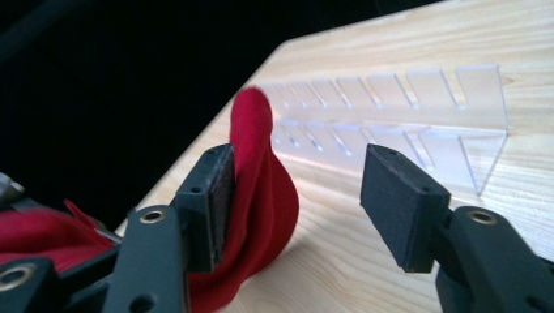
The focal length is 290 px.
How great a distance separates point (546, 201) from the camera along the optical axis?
18.1 cm

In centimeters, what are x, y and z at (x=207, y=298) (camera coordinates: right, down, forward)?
(-3.3, 6.8, 13.5)

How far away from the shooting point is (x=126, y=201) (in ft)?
3.306

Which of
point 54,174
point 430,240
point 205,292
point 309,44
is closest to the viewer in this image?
point 430,240

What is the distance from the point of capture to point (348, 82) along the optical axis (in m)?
0.300

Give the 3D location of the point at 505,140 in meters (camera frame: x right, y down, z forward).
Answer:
(0.180, -0.013, 0.222)

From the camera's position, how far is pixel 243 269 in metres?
0.145

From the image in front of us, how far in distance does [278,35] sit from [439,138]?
39.52 inches

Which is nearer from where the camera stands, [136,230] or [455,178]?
[136,230]

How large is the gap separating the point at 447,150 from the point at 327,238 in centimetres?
12.7

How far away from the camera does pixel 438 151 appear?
191 millimetres

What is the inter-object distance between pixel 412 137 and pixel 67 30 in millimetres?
974

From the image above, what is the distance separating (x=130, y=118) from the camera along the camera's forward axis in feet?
3.084

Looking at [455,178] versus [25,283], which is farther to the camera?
[455,178]

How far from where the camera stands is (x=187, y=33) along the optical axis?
962 millimetres

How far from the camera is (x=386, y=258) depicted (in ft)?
0.712

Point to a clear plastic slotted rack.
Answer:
[417,111]

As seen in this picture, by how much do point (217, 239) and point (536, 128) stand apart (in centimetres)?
25.4
